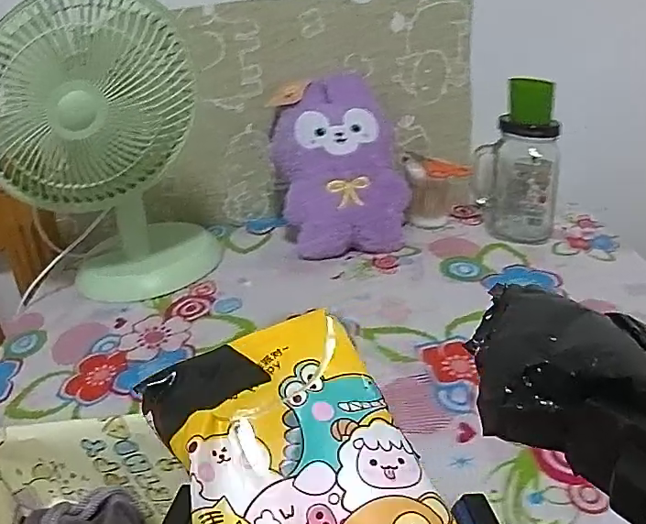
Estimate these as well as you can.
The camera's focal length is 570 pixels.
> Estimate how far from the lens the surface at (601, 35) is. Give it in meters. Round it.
The depth is 0.67 meters.
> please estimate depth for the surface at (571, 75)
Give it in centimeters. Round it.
70 centimeters from the camera.
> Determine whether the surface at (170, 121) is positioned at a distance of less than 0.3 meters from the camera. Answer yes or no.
no
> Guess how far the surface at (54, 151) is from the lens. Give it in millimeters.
It's about 447 millimeters away.
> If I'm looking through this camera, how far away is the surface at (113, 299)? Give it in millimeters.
Roughly 566 millimeters from the viewpoint.
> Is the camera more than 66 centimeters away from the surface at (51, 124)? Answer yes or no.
no
